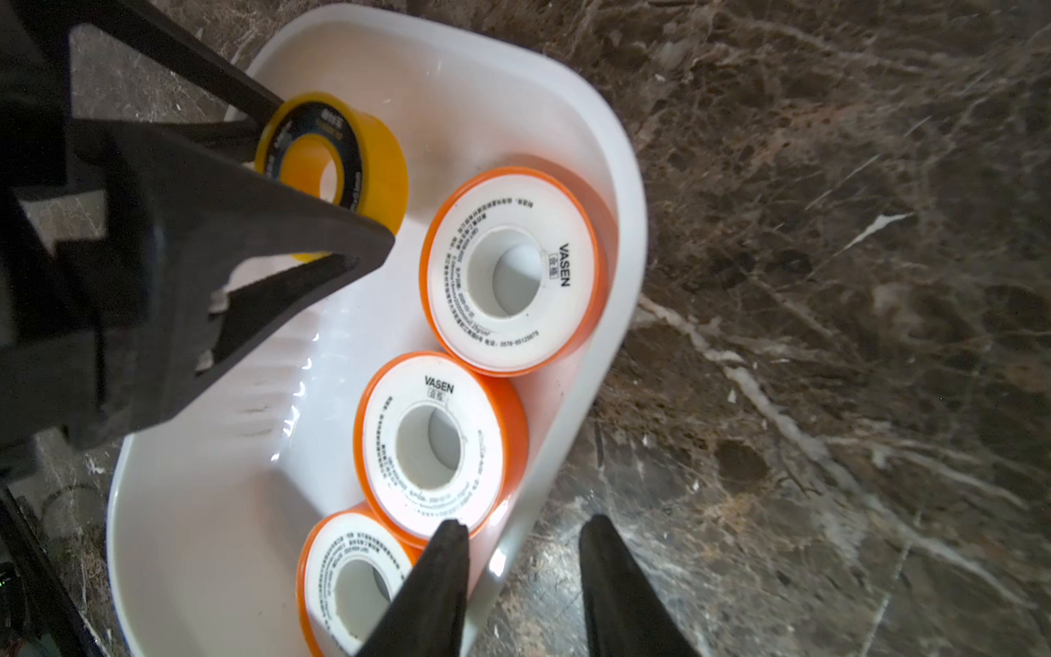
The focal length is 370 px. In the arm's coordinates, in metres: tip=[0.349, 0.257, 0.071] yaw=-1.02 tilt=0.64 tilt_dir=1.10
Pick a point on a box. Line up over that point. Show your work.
Box: at (628, 238)
Spot straight below the gripper: (526, 536)
Offset right in the image ~ 0.027 m
Offset up in the image ~ 0.067 m
Image right, in the arm's axes = (cos(yaw), sin(yaw)) = (cos(-1.02), sin(-1.02)) = (0.523, -0.852)
Image up, in the arm's axes = (-sin(yaw), cos(yaw)) = (0.852, 0.523)
Move = offset right * image right + offset up * image up = 0.027 * (0.523, -0.852) + 0.067 * (0.852, 0.523) = (0.071, 0.012) m
Target = tip + move = (0.349, 0.257) + (0.071, 0.012) = (0.420, 0.269) m
Distance to move = sqrt(0.071**2 + 0.012**2) = 0.072 m
Lined up before the move (within 0.02 m)? 0.072 >= 0.02, so no
